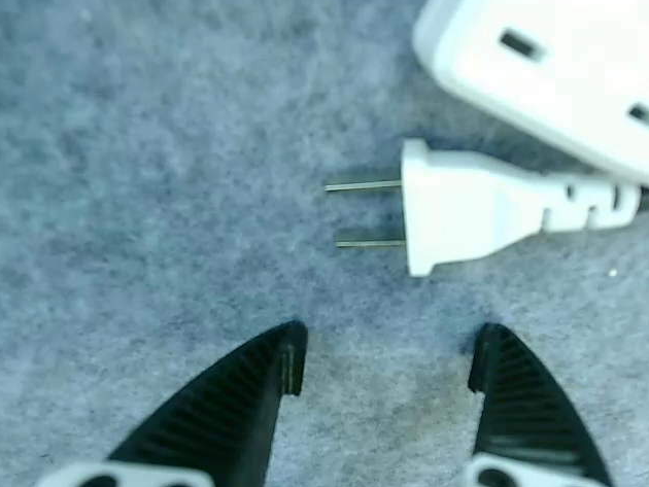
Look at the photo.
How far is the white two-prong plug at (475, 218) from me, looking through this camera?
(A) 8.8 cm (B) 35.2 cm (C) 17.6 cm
A
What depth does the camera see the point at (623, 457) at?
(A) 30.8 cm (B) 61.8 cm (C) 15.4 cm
C
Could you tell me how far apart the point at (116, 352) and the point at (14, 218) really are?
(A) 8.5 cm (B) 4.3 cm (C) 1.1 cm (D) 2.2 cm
B
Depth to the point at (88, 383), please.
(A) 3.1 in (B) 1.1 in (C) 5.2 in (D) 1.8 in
C
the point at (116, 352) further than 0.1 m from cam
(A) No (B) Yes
B
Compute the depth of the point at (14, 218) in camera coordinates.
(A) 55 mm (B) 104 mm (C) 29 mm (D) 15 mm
B
